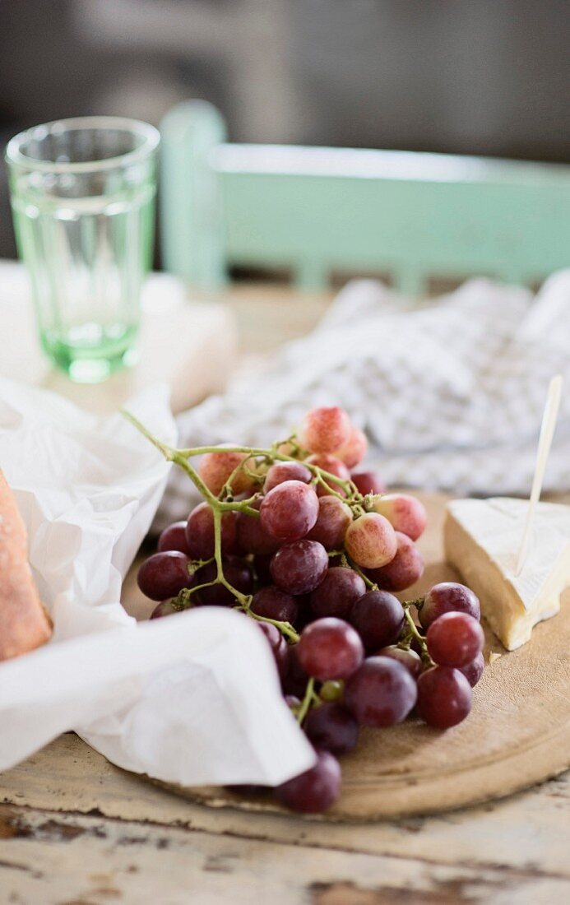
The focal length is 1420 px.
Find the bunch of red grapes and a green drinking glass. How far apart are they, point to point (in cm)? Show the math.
Bunch of red grapes: at (323, 588), depth ≈ 51.0 cm
Green drinking glass: at (85, 234), depth ≈ 68.6 cm
Difference across the image ≈ 19.0 cm
Depth difference = 68.6 - 51.0 = 17.6 cm
Distance = √(difference across the image² + depth difference²) = √(19.0² + 17.6²) = 25.9 cm
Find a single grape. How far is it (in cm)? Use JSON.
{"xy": [380, 693], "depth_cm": 46.8}
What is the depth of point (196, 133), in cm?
89.4
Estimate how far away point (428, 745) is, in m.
0.493
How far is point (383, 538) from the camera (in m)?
0.517
